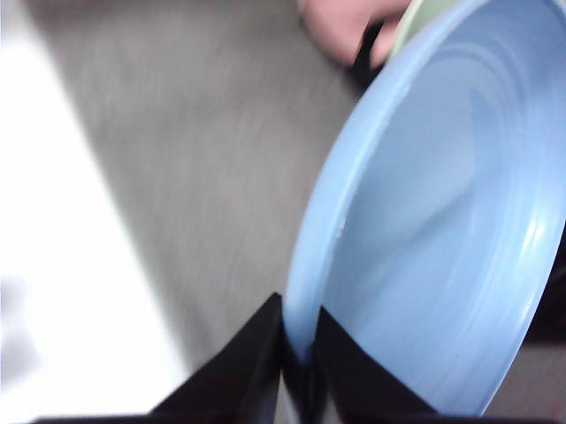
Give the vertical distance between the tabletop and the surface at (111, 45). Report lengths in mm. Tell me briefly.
It's 0 millimetres up.

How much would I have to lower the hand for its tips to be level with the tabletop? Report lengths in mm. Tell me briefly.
The drop is 206 millimetres.

